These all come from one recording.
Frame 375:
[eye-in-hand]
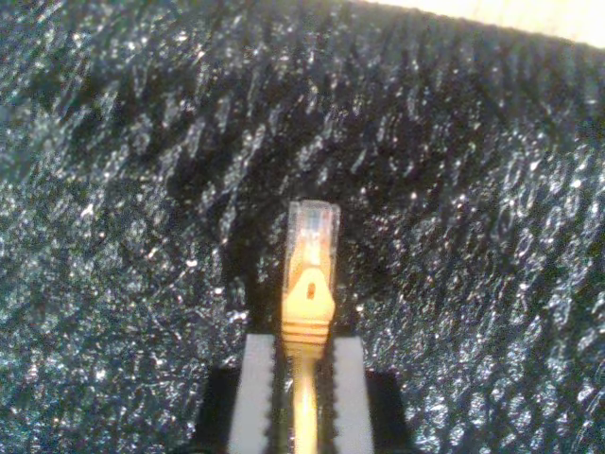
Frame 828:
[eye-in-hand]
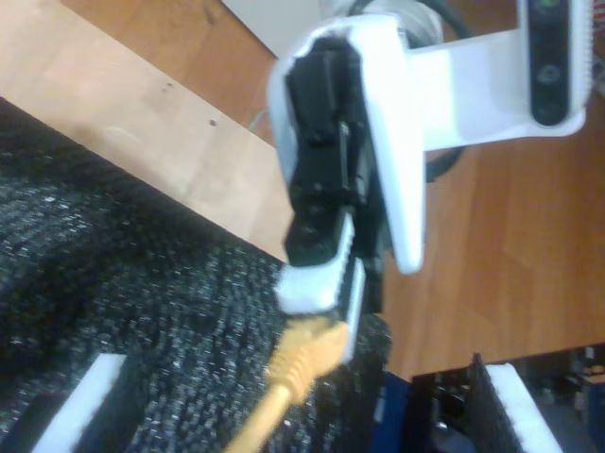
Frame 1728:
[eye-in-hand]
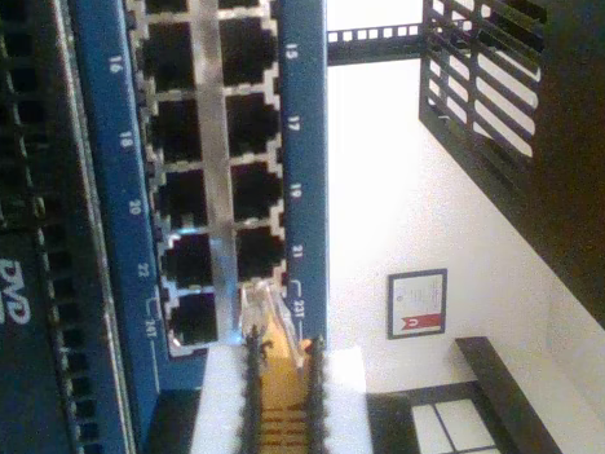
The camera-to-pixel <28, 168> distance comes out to 0.131 metres.
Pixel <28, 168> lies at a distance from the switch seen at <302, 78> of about 0.050 metres.
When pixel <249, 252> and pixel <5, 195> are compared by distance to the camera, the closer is pixel <5, 195>.
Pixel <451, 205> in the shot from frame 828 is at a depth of 2.028 metres.
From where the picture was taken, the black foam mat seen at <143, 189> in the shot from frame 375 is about 0.139 metres away.
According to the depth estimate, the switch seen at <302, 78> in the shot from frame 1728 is 0.144 metres from the camera.
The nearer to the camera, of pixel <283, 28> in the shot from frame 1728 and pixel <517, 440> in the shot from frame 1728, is pixel <283, 28> in the shot from frame 1728.
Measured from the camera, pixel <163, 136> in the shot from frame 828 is 0.639 metres away.
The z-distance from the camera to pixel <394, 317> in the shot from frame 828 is 1.709 metres.
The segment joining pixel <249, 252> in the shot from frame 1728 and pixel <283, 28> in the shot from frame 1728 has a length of 0.047 metres.
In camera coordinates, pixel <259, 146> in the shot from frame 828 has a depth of 0.714 metres.
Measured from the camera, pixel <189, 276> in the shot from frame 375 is 0.148 metres away.
